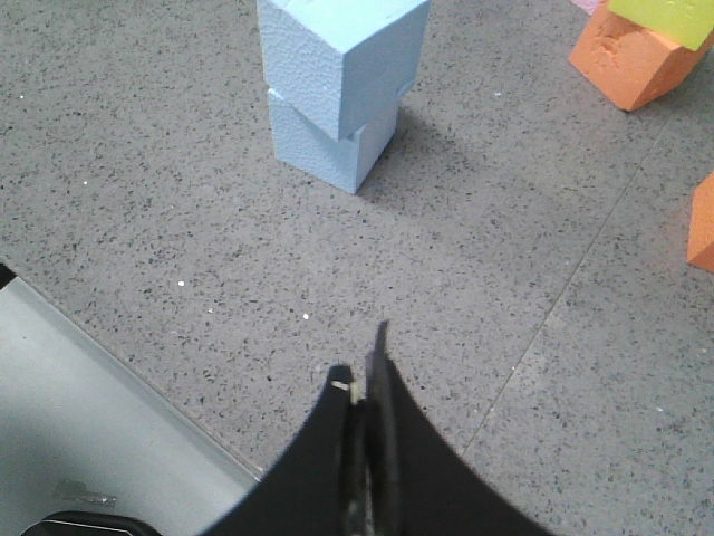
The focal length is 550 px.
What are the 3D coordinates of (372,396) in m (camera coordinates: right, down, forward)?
(0.003, 0.025, 0.097)

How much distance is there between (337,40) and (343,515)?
0.220m

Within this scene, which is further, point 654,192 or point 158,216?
point 654,192

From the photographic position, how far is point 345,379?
0.104 metres

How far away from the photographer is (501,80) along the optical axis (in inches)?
15.97

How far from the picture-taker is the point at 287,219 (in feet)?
1.109

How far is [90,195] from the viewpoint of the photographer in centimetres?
33.7

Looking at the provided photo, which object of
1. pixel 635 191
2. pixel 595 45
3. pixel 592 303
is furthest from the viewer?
pixel 595 45

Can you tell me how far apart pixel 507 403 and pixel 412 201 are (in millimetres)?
134

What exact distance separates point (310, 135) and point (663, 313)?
230mm

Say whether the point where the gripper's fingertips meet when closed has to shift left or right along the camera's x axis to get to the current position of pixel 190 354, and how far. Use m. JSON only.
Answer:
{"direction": "left", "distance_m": 0.090}

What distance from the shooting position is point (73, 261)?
1.034 feet

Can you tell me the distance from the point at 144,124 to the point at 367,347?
210 millimetres

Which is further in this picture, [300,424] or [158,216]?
[158,216]

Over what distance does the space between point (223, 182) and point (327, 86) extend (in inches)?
4.43

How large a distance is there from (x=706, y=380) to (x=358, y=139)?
23.3cm

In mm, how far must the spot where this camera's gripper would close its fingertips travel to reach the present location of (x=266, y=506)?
51

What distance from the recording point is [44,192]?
33.6 cm

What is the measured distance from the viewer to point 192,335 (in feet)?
0.981

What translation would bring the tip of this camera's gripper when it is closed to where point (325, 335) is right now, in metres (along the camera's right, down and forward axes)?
(-0.019, 0.012, 0.187)

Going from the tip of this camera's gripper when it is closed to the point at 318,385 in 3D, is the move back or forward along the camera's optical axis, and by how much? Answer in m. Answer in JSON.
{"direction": "forward", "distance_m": 0.173}

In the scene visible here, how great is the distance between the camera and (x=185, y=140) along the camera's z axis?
1.187ft

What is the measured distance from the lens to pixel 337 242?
0.332 m

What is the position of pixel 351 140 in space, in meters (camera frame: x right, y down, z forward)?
(-0.001, -0.064, 0.306)

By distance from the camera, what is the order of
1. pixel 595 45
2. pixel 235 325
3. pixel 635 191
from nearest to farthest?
pixel 235 325 → pixel 635 191 → pixel 595 45

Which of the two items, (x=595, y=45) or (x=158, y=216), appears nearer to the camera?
(x=158, y=216)

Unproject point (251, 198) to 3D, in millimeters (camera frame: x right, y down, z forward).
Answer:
(-64, -36, 344)
